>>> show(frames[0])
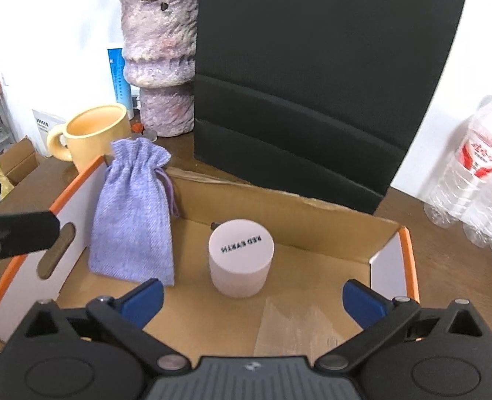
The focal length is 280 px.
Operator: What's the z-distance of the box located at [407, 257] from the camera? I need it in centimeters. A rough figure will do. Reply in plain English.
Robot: Relative to the camera, the box located at [407, 257] sits at a depth of 21 cm.
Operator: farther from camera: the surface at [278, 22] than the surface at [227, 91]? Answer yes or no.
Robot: No.
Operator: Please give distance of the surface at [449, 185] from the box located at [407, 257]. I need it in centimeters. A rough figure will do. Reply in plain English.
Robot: The surface at [449, 185] and the box located at [407, 257] sit about 18 cm from each other.
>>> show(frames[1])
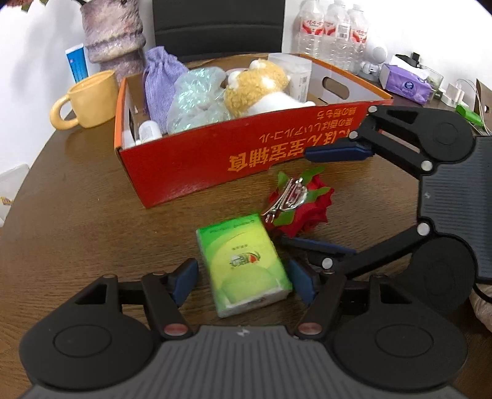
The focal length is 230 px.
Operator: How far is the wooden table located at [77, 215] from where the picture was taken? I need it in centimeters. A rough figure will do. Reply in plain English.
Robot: The wooden table located at [77, 215] lies at roughly 20 cm from the camera.
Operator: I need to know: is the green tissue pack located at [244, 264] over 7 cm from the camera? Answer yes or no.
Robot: Yes.
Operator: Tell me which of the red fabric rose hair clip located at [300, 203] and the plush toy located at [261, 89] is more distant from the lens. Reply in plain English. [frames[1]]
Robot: Measured from the camera, the farther of the red fabric rose hair clip located at [300, 203] and the plush toy located at [261, 89] is the plush toy.
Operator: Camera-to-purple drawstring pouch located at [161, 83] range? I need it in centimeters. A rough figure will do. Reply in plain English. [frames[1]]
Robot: From the lens, the purple drawstring pouch located at [161, 83] is about 27 cm away.
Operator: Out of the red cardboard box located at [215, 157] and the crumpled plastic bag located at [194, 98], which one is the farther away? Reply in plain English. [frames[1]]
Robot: Between the crumpled plastic bag located at [194, 98] and the red cardboard box located at [215, 157], the one that lies farther from the camera is the crumpled plastic bag.
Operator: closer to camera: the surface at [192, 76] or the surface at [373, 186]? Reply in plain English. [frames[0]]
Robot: Weighing the surface at [192, 76] against the surface at [373, 186] for camera distance, the nearer is the surface at [373, 186].
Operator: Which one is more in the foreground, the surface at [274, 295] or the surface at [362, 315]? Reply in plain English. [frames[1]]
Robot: From the camera's viewpoint, the closer of the surface at [274, 295] and the surface at [362, 315] is the surface at [362, 315].
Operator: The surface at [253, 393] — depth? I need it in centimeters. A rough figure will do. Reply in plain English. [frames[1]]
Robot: Relative to the camera, the surface at [253, 393] sits at a depth of 4 cm.
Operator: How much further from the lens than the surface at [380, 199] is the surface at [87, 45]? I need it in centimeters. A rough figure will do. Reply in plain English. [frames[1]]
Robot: From the camera, the surface at [87, 45] is more distant than the surface at [380, 199] by 8 cm.
